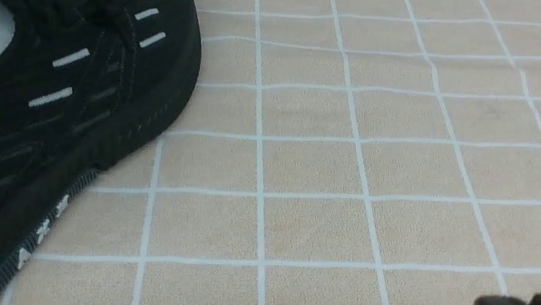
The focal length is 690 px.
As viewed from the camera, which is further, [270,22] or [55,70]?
[270,22]

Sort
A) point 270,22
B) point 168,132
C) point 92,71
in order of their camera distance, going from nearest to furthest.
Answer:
1. point 92,71
2. point 168,132
3. point 270,22

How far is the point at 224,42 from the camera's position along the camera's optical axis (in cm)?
39.5

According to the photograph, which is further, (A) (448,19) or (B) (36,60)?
(A) (448,19)

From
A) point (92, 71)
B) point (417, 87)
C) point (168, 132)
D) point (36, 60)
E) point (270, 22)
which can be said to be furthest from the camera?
point (270, 22)

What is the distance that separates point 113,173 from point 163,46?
2.53 inches

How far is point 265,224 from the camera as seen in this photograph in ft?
0.955

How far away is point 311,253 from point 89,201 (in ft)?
0.322

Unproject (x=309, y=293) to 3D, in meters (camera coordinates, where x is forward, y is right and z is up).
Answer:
(0.266, 0.015, -0.055)

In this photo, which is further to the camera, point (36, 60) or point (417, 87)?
point (417, 87)

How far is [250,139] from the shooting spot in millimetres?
333

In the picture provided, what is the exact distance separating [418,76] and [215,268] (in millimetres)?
175

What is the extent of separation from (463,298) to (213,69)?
0.592 feet

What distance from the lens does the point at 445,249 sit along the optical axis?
0.943 feet

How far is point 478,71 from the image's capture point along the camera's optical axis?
1.278 ft

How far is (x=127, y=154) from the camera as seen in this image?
1.028ft

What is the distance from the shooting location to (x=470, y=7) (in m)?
0.444

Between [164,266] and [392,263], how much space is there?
9.3 cm

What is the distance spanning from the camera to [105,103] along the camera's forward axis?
285 millimetres

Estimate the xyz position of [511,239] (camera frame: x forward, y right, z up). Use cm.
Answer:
(29.5, 10.2, -3.7)

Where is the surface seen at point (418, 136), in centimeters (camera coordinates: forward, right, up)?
(34.3, 7.3, 0.8)

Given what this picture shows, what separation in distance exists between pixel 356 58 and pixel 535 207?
0.132 m

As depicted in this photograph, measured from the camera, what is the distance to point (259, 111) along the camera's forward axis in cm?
35.0
